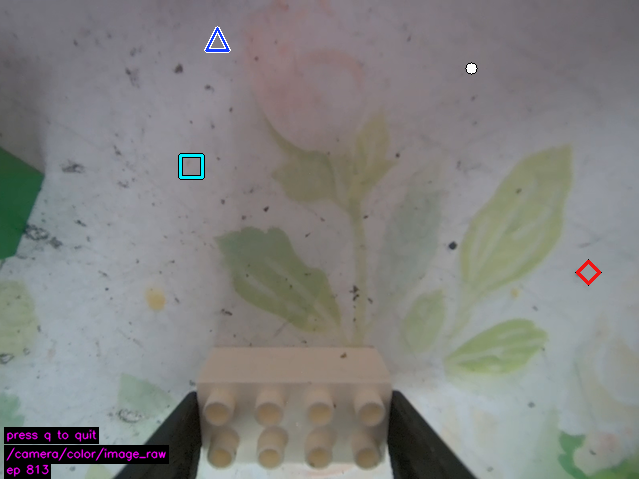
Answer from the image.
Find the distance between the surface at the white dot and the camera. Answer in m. 0.09
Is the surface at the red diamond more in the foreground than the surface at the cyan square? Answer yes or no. no
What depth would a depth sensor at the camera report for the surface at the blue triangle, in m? 0.08
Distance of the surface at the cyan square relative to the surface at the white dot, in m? 0.09
